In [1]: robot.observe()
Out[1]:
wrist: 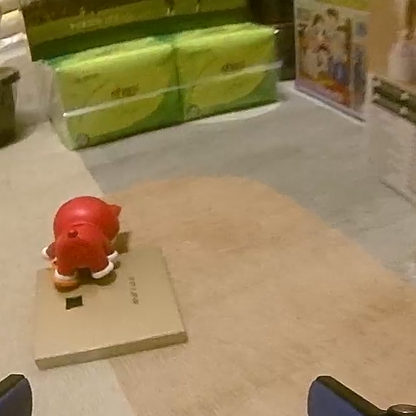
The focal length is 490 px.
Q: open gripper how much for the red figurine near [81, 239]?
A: Approximately 4 cm.
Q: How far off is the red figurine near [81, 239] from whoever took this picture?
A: Approximately 30 cm.
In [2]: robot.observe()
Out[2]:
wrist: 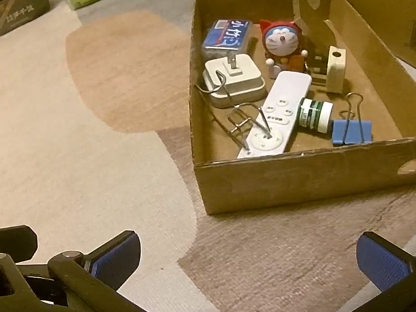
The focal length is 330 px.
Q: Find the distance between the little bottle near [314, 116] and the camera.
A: Approximately 32 cm.
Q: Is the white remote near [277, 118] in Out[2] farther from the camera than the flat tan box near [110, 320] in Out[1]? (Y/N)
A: Y.
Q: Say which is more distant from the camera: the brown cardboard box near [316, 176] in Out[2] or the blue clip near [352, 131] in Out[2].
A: The blue clip.
